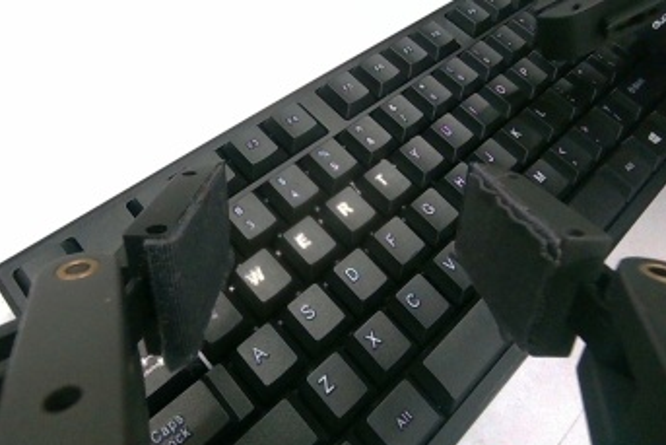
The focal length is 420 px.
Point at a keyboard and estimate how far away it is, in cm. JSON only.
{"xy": [358, 360], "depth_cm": 12.5}
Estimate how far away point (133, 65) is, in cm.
19.0
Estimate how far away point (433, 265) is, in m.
0.139
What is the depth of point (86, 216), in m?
0.134
